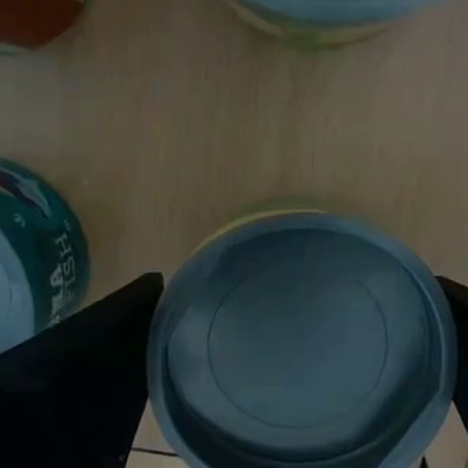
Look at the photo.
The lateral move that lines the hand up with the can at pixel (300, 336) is 0.2 centimeters left.
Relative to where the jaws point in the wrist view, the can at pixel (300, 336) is 0.2 centimeters down.
